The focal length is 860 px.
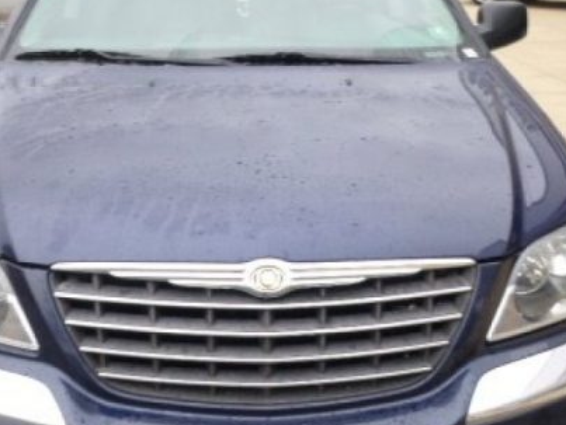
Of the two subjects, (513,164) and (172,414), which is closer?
(172,414)

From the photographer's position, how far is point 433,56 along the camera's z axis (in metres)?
3.04

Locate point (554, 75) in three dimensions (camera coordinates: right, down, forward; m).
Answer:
(2.80, -1.42, 9.02)

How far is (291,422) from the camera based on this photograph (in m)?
1.89

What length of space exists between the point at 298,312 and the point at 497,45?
2172 mm

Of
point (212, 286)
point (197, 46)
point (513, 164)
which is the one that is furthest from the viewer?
point (197, 46)

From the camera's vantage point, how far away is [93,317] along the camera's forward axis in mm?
1893

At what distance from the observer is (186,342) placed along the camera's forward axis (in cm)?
190

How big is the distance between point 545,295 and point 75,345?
112 centimetres

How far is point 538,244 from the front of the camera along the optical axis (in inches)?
82.1

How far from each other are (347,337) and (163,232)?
1.56 feet

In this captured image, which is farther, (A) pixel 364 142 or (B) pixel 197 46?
(B) pixel 197 46

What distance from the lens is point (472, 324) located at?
1971mm

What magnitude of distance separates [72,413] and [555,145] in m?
1.51

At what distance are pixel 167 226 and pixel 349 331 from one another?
18.4 inches

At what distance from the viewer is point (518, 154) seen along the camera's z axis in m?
2.33

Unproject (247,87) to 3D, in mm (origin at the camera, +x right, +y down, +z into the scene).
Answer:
(-110, -388, 2667)

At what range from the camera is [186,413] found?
1.88 metres

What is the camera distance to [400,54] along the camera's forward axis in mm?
3037

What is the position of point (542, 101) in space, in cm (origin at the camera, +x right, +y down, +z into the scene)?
(229, -98, 768)

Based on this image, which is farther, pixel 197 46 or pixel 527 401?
pixel 197 46

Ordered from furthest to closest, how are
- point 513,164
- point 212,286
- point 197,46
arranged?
point 197,46 → point 513,164 → point 212,286

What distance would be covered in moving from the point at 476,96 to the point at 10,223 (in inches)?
58.0
